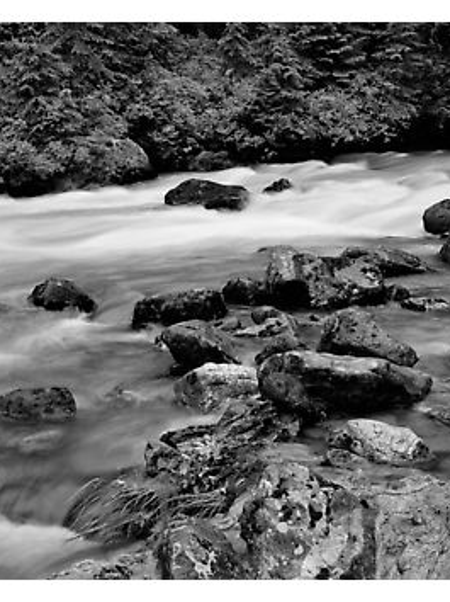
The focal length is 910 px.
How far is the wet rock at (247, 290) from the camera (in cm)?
722.3
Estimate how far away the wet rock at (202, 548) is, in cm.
335.9
